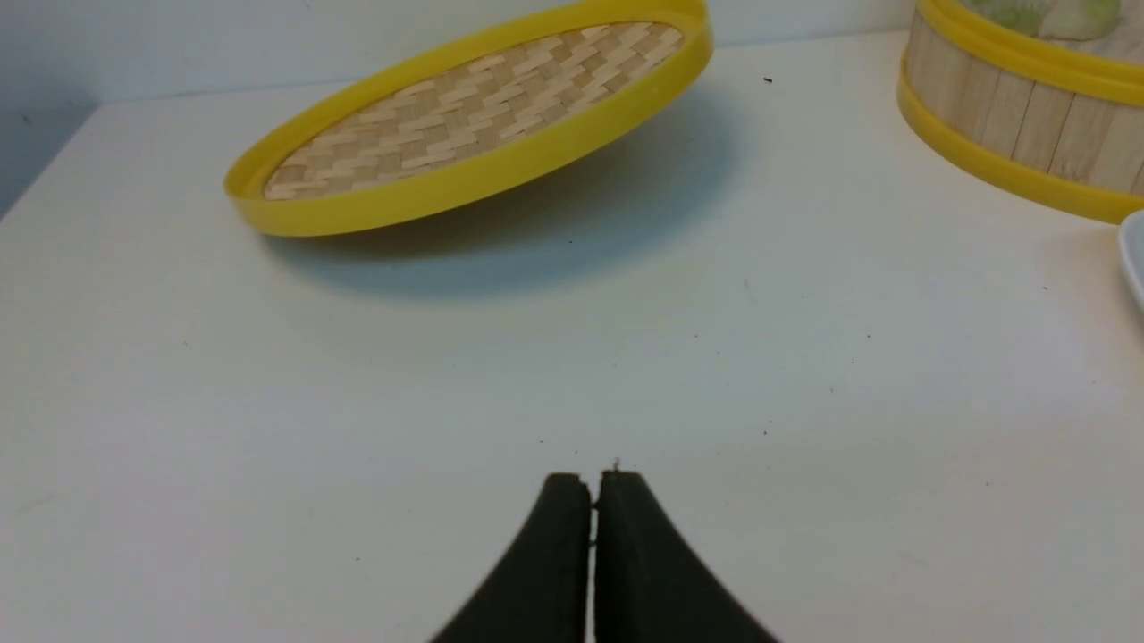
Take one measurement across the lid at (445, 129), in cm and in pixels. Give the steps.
Physical size ≈ 22.2 cm
Endpoints: (238, 209), (709, 28)
Size in pixels = sqrt((709 - 238)^2 + (209 - 28)^2) = 505 px
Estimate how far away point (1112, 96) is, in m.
0.346
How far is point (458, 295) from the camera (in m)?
0.366
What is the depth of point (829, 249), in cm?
37.6
